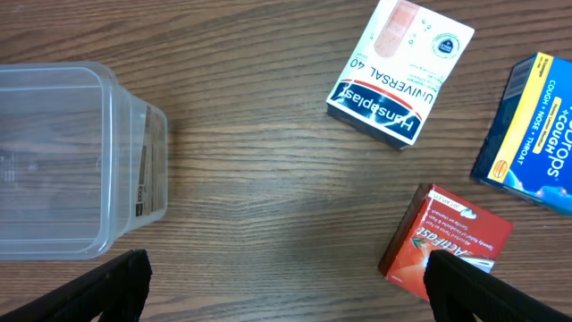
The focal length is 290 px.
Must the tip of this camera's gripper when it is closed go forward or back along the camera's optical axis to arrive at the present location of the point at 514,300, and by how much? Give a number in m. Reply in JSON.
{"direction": "back", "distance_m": 0.035}

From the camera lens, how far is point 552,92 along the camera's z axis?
0.229m

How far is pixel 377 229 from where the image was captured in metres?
0.266

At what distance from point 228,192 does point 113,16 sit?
22.3 cm

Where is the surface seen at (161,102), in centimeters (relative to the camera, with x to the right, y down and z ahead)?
(-12.4, -5.8, 29.4)

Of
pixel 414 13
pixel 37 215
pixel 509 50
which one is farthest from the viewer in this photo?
pixel 37 215

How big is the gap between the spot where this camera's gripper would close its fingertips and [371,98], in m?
0.180

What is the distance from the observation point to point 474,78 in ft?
0.866

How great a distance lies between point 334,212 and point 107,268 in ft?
0.709

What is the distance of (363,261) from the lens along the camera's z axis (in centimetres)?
26.6

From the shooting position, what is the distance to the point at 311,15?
0.282 metres

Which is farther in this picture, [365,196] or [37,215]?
[37,215]

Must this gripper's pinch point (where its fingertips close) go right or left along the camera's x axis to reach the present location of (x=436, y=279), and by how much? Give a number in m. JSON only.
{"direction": "right", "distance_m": 0.047}

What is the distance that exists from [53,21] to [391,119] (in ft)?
1.192

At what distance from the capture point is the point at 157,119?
0.827ft

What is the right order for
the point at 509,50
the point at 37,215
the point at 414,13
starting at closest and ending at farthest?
the point at 414,13, the point at 509,50, the point at 37,215

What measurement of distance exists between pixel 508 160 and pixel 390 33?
14.0 cm

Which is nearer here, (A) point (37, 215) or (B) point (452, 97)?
(B) point (452, 97)

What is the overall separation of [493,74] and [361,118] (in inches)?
5.42

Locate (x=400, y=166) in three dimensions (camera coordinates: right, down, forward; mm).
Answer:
(108, 7, 267)

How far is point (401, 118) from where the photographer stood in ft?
0.760

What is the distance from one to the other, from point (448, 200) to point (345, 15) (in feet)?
0.632

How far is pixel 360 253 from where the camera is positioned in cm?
26.6

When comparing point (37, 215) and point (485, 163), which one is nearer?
point (485, 163)

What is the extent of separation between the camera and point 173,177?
0.288m

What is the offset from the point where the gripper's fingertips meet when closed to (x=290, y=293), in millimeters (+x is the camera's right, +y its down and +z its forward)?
(7, 91, 176)

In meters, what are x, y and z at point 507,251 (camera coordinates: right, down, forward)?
(0.198, 0.081, 0.253)
